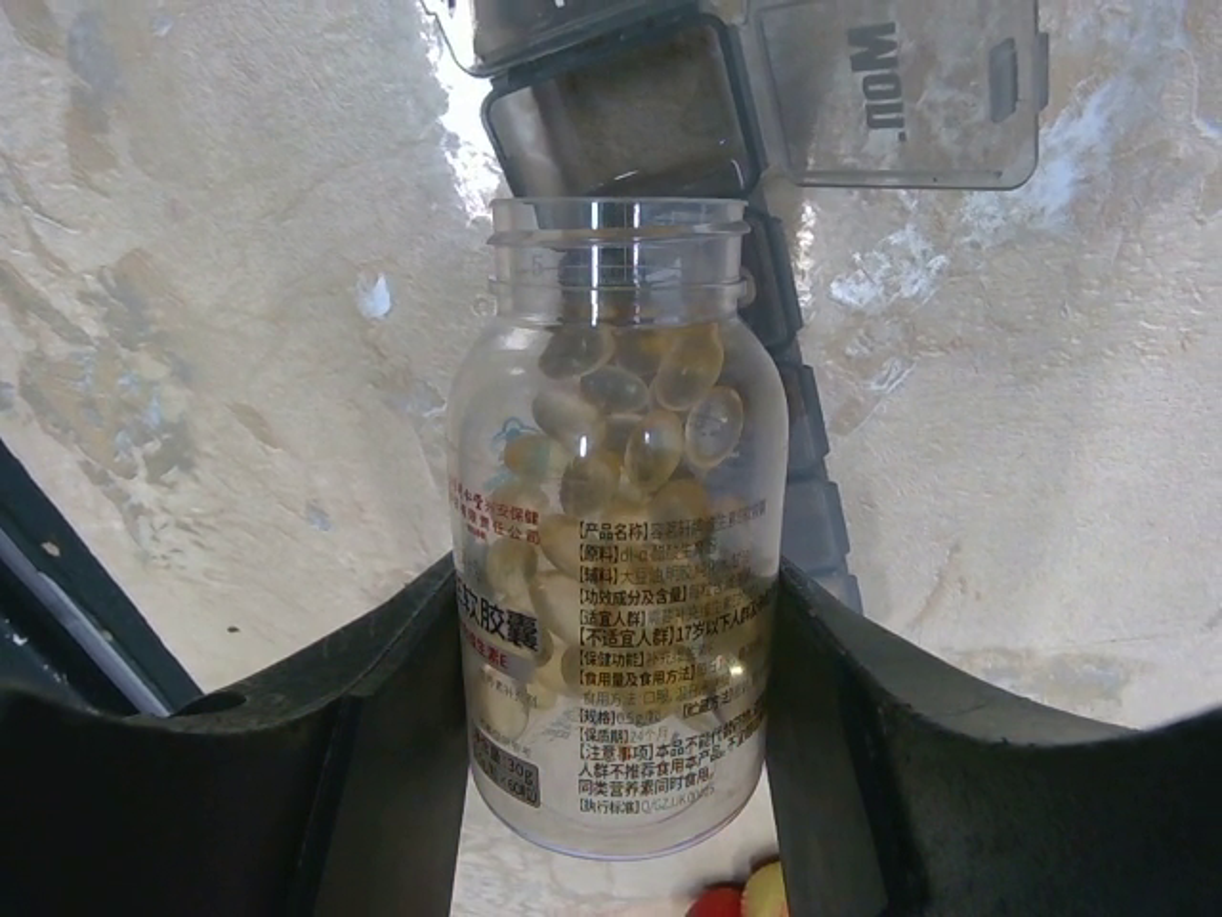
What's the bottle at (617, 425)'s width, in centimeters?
A grasp on the bottle at (617, 425) requires a jaw opening of about 4.7 cm.

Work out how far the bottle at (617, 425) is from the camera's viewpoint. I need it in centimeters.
The camera is separated from the bottle at (617, 425) by 9.5 cm.

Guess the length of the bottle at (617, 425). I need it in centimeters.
Along its longest axis, the bottle at (617, 425) measures 9.1 cm.

